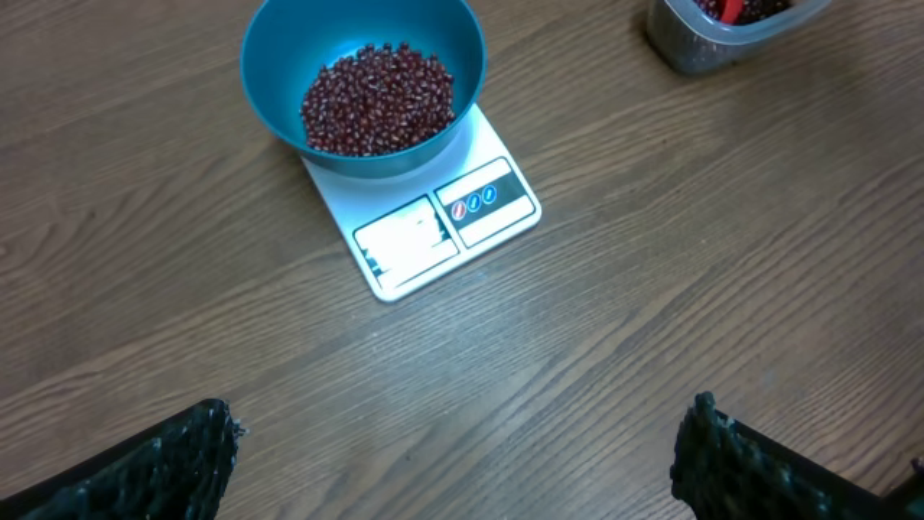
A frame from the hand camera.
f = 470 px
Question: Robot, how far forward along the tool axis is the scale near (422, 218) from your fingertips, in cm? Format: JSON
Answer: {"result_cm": 28.0}

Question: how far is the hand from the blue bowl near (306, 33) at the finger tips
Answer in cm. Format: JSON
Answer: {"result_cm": 36.2}

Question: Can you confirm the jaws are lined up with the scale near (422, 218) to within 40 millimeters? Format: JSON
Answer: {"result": false}

